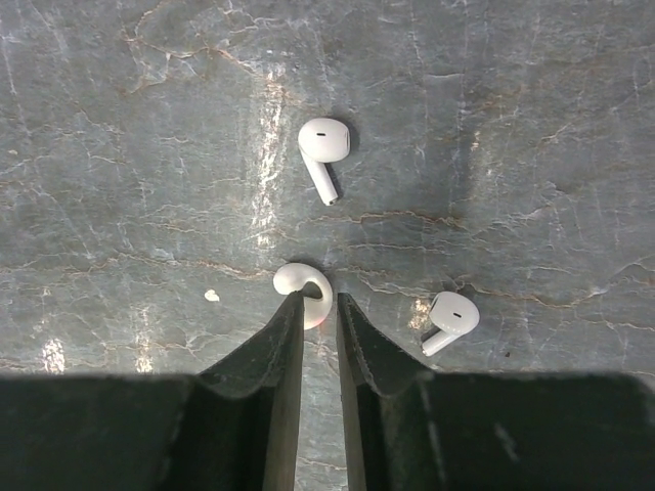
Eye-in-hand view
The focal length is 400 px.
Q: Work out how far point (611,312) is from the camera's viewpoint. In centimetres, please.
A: Approx. 14.6 cm.
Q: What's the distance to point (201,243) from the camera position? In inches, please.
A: Approx. 6.9 in.
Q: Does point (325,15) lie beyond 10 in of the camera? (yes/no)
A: No.
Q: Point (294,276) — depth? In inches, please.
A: Approx. 6.4 in.
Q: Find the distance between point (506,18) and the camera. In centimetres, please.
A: Approx. 12.1 cm.
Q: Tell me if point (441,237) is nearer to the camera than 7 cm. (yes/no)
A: No.
